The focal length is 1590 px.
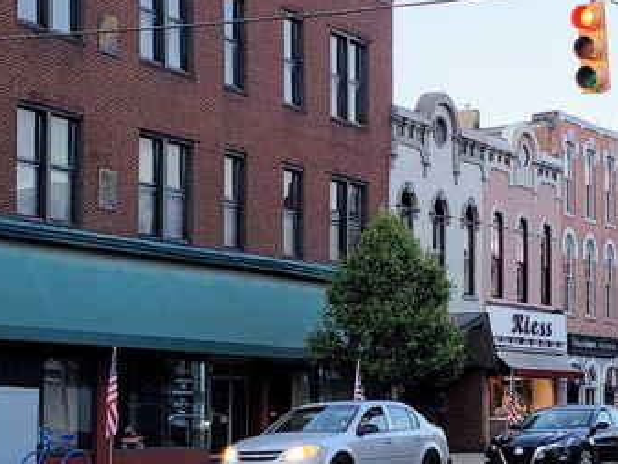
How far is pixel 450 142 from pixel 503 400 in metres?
7.61

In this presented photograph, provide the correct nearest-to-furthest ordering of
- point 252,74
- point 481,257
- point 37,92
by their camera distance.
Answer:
1. point 37,92
2. point 252,74
3. point 481,257

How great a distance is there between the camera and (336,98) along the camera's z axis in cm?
3971

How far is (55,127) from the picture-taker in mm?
31035

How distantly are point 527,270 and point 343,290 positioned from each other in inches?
581

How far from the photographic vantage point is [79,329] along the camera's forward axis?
29028 mm

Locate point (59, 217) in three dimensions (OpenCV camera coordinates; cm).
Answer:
(-481, -28, 3082)

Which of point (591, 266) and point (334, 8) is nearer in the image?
point (334, 8)

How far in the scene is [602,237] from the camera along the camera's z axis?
51.7 metres

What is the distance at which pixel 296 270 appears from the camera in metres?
36.9

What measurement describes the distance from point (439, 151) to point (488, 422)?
761cm

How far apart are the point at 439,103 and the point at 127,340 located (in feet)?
53.1

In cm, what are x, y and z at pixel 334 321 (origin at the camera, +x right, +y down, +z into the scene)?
(55, 192, 3396)

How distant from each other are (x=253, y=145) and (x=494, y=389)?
12.7 m

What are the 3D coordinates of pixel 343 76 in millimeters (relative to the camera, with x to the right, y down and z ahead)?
(878, -3927, 39978)

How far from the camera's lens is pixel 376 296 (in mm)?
33179

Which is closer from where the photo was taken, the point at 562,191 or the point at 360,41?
the point at 360,41

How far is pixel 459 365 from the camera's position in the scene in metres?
34.0

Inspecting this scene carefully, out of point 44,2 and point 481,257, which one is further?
point 481,257

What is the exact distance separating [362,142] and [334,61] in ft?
7.07

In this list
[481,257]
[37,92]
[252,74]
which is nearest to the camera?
[37,92]

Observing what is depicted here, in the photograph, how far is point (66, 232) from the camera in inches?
1190

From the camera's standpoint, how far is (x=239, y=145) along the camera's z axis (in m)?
35.7
